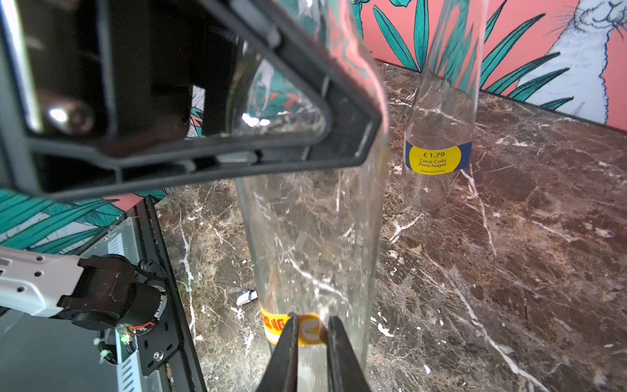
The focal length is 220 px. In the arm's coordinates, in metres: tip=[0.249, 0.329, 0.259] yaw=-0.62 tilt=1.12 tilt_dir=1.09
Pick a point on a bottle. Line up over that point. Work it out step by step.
Bottle: pixel (441, 120)
Where the gripper would land: (362, 361)
Gap right in the image ≈ 0.123 m
Gap up in the image ≈ 0.190 m
Image right, in the arm's axes = (cos(yaw), sin(yaw)) = (cos(-0.62), sin(-0.62)) = (0.814, -0.581)
Image up, in the arm's axes = (-sin(yaw), cos(yaw)) = (0.581, 0.814)
Move = gap right × image right + gap up × image up = 0.123 × (0.814, -0.581) + 0.190 × (0.581, 0.814) = (0.211, 0.083) m
Target = tip + move = (0.249, 0.329) + (0.211, 0.083) = (0.460, 0.412) m
Distance to move = √(0.211² + 0.083²) = 0.227 m
Lined up before the move (within 0.02 m)? 0.227 ≥ 0.02, so no
